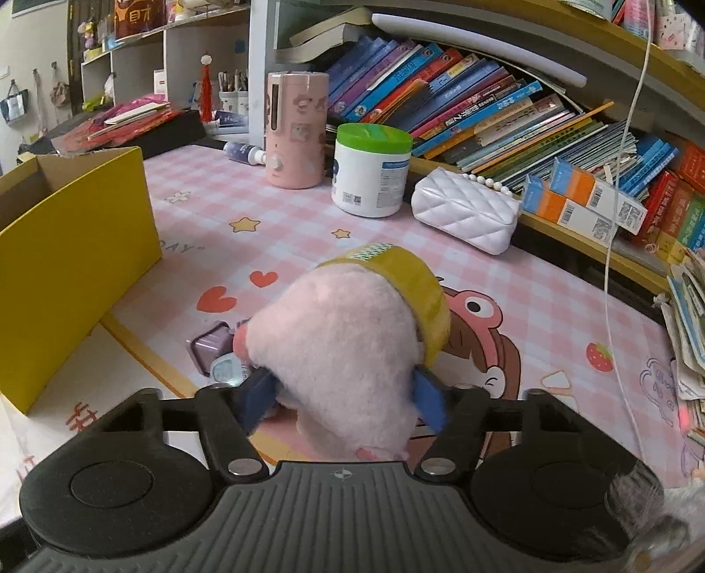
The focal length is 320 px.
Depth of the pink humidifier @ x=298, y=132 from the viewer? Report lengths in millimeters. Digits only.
390
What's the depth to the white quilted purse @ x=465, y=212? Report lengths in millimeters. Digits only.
333
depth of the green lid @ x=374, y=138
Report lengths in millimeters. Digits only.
336
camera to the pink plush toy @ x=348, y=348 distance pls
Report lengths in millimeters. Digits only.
128
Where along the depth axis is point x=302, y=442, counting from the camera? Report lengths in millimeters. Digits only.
181
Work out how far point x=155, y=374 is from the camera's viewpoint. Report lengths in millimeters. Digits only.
202
